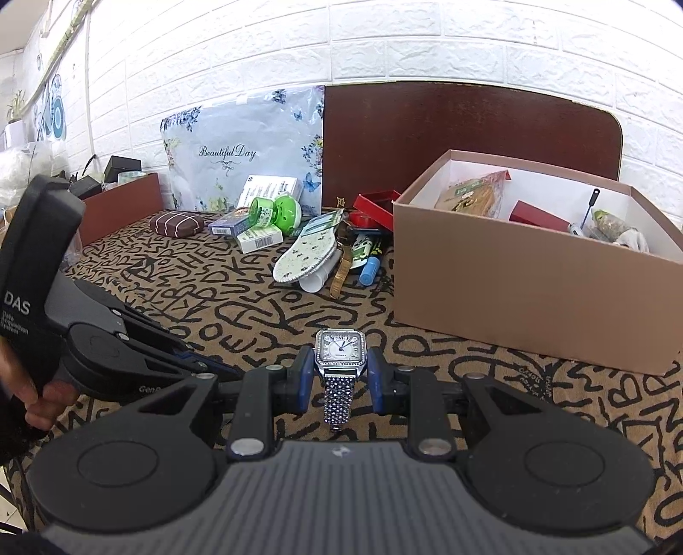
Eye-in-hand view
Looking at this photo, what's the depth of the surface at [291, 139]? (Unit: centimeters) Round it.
53 cm.
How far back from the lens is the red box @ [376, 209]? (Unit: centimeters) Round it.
39 cm.
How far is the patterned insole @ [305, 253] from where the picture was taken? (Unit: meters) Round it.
0.39 m.
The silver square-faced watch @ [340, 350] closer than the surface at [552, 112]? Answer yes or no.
Yes.
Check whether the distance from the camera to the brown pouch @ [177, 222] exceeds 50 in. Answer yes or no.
No.
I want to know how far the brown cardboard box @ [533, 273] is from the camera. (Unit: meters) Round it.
0.21 m.
